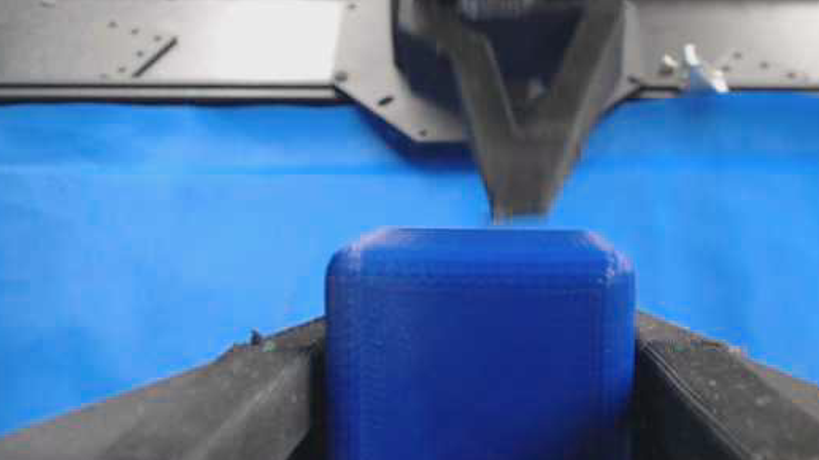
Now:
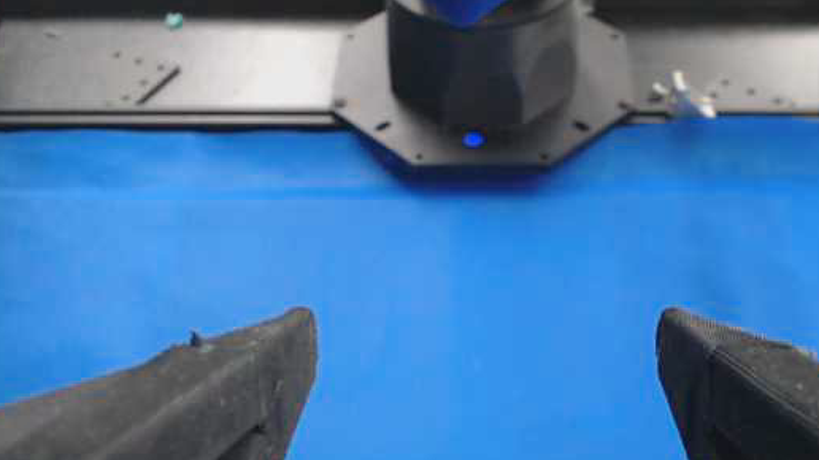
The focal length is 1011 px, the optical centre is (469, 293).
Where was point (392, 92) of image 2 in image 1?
[395, 66]
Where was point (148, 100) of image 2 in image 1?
[145, 73]
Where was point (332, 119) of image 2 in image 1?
[333, 93]
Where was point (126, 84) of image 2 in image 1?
[121, 56]
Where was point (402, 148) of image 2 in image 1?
[405, 123]
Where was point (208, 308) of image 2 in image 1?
[208, 289]
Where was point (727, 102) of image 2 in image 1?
[740, 76]
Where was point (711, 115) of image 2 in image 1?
[724, 89]
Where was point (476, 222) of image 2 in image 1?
[482, 201]
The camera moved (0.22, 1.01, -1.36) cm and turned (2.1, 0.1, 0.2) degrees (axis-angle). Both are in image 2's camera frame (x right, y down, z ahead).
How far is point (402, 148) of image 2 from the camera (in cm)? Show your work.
Match in image 1: (405, 123)
Lens distortion: small
Without the rotation = (405, 123) rotated by (-2.1, -0.1, -0.2) degrees = (403, 161)
Shift in y = 161 - 148 = 13 px
Pixels from centre = 161 - 293 = -132 px
Depth = (focal length * move down - pixels from centre * move ahead) / shift = (1011 * 1.01 - (-132) * (-1.36)) / 13 = (1021.11 - 179.52) / 13 = 841.59 / 13 = 64.7 cm
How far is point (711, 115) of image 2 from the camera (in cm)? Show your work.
Match in image 1: (724, 89)
Lens distortion: small
Without the rotation = (724, 89) rotated by (-2.1, -0.1, -0.2) degrees = (720, 127)
Shift in y = 127 - 115 = 12 px
Pixels from centre = 127 - 293 = -166 px
Depth = (focal length * move down - pixels from centre * move ahead) / shift = (1011 * 1.01 - (-166) * (-1.36)) / 12 = (1021.11 - 225.76) / 12 = 795.35 / 12 = 66.3 cm
